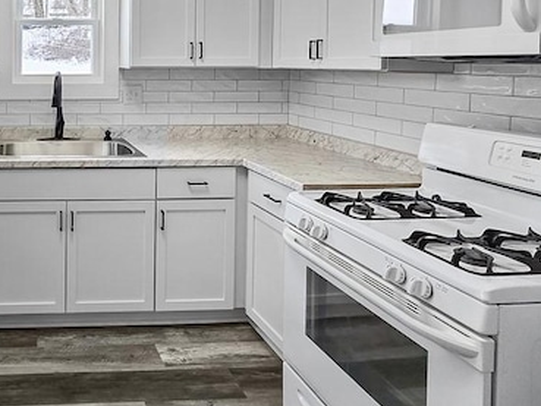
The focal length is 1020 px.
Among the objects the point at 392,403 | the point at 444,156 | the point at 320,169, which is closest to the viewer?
the point at 392,403

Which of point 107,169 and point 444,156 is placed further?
point 107,169

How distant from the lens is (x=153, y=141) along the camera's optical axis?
5.71 meters

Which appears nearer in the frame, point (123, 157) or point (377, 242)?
point (377, 242)

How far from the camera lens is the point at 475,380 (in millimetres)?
2192

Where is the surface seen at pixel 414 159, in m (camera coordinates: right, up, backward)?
(0.59, 0.18, -4.25)

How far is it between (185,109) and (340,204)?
2.72 m

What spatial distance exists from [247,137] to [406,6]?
9.01ft

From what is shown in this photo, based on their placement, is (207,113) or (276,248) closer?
(276,248)

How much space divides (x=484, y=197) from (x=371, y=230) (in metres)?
0.57

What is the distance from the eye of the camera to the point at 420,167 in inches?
165

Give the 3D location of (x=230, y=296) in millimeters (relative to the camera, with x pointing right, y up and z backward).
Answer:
(-196, -464, -5051)

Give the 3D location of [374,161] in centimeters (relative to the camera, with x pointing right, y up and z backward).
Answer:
(47, 19, -464)

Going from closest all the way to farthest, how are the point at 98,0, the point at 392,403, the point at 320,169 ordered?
the point at 392,403 → the point at 320,169 → the point at 98,0

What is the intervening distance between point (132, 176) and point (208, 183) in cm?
37

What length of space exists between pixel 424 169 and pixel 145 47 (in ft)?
7.14

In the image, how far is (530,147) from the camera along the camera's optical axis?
293cm

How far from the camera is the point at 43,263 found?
16.0 ft

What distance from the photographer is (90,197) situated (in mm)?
4862

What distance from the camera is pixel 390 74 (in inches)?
178

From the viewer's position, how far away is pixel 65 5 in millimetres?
5702

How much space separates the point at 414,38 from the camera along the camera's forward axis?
3.25m

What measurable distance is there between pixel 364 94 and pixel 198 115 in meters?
1.38
